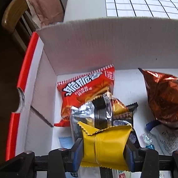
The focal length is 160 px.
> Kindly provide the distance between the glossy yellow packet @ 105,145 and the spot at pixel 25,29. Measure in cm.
The distance is about 60.1 centimeters.
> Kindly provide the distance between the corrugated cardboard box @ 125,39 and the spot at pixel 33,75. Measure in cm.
The distance is about 13.6 centimeters.
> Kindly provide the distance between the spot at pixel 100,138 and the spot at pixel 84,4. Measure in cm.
The distance is about 40.5 centimeters.
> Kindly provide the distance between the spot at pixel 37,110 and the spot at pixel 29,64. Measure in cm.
The distance is about 5.8 centimeters.
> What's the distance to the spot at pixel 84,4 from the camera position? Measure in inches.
16.2 inches from the camera.
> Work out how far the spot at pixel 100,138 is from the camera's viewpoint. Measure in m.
It's 0.133 meters away.
